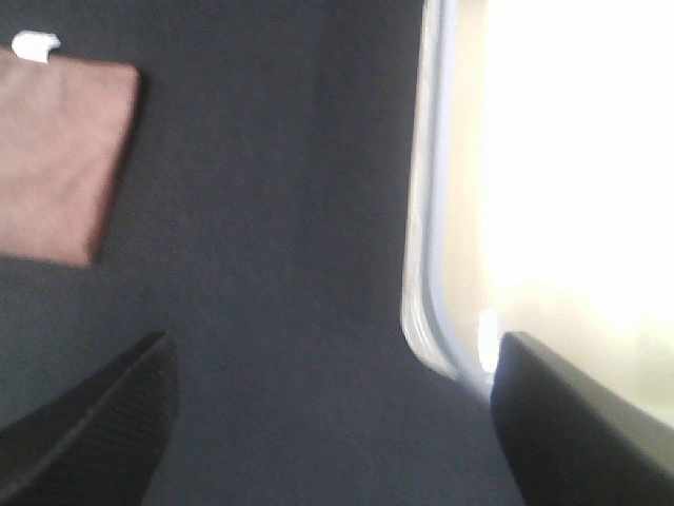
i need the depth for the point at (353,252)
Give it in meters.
~0.454 m
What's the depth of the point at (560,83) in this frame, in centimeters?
~49.5 cm
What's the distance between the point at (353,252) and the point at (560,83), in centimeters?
~25.2 cm
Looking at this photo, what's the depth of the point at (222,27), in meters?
~0.508 m
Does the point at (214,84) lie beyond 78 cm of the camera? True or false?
False
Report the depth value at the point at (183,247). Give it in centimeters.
~45.0 cm
